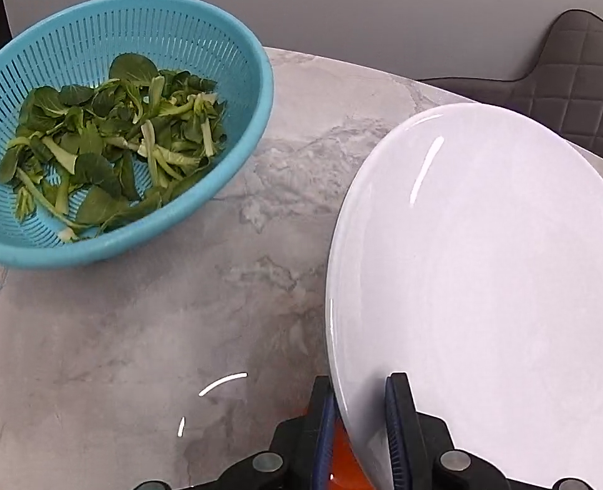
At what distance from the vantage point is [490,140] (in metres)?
0.17

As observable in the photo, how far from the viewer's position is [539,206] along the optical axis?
17.4 cm

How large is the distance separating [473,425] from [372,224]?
0.10 m

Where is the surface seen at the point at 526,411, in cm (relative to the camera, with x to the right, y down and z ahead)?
(10.4, 7.7, 14.8)

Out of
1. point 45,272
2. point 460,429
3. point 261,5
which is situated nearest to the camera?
point 460,429

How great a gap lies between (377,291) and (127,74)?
30.0cm

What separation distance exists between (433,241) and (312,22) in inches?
29.49

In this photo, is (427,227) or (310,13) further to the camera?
(310,13)

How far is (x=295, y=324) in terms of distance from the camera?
0.28 metres

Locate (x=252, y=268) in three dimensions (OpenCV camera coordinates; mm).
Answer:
(-37, 17, 292)

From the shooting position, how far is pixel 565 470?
0.13m

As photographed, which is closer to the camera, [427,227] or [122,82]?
[427,227]

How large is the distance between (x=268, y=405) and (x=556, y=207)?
0.22 m

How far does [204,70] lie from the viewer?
303mm

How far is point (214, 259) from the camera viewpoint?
287 millimetres

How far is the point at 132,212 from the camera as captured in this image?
0.907ft

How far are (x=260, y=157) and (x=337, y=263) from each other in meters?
0.22

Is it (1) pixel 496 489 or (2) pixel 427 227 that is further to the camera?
(2) pixel 427 227

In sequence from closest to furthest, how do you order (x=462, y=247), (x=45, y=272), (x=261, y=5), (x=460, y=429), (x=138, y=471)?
1. (x=460, y=429)
2. (x=462, y=247)
3. (x=138, y=471)
4. (x=45, y=272)
5. (x=261, y=5)

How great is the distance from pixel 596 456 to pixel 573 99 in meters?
0.96

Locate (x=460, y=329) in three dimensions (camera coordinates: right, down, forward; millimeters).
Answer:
(66, 35, 151)

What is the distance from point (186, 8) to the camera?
264mm

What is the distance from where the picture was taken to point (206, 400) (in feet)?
0.80
